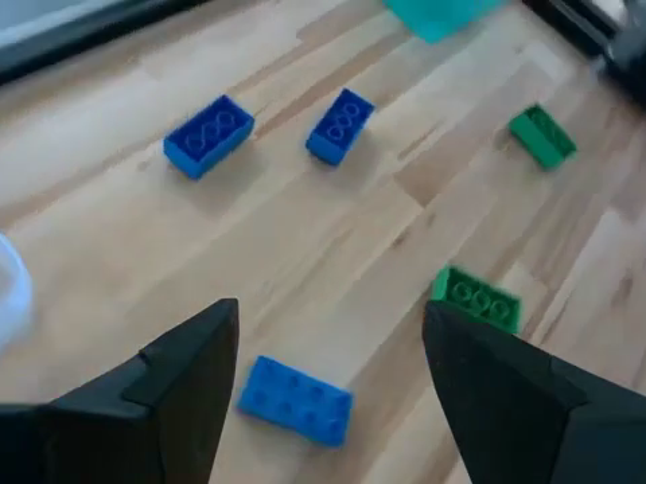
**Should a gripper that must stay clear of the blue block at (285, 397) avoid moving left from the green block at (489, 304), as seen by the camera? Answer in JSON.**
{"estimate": "yes"}

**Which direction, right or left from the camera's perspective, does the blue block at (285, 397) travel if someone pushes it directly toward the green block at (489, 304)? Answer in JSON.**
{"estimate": "right"}

